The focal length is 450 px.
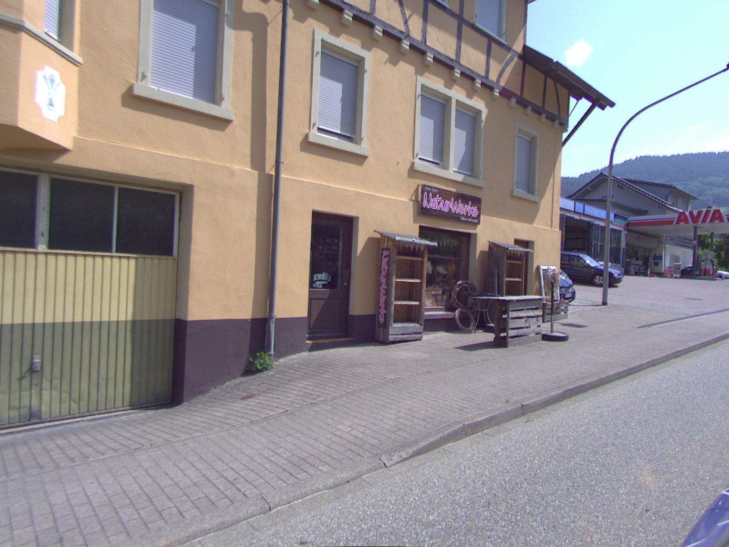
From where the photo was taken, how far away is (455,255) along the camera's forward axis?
35.9 ft

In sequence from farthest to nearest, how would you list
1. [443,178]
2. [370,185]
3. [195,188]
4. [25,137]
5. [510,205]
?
[510,205] → [443,178] → [370,185] → [195,188] → [25,137]

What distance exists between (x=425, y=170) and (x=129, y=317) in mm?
5897

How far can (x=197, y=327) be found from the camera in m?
6.25

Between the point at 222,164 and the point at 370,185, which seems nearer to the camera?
the point at 222,164

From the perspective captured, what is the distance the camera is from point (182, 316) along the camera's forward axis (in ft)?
20.8

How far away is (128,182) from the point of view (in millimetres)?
5887

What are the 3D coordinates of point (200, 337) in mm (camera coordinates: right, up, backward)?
(-2269, -850, -6305)

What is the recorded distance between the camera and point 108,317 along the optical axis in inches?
230

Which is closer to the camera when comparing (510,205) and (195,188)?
(195,188)

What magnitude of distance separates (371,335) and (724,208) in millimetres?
36074

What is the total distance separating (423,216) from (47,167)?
614 cm

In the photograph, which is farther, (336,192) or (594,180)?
(594,180)

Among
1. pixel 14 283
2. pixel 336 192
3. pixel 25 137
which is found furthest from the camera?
pixel 336 192

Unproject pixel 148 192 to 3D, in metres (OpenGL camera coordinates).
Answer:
(-2.87, 1.04, -6.06)

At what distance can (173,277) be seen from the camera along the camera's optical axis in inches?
248

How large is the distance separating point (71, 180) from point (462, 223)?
7.13 m

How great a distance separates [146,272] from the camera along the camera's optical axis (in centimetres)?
611

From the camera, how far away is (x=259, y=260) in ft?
22.5

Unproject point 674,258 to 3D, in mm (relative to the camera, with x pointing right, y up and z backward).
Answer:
(32955, 1583, -47483)

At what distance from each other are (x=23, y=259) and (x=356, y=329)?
4837 millimetres

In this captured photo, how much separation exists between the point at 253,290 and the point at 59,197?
2.64 m

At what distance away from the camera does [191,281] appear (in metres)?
6.22
